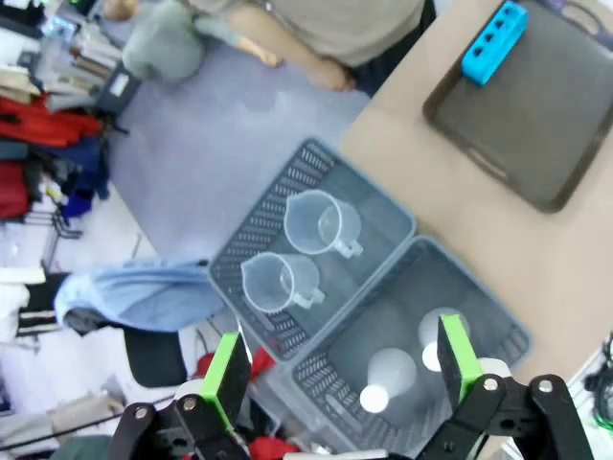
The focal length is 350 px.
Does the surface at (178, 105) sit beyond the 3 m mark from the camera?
nope

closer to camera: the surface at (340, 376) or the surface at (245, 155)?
the surface at (340, 376)

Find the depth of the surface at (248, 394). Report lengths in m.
~1.60 m

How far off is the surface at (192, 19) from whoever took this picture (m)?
~1.75 m

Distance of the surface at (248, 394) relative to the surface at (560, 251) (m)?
~1.55 m

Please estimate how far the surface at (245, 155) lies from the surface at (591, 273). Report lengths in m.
~1.73 m

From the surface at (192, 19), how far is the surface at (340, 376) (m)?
~2.09 m

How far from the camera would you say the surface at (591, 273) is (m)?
~0.43 m

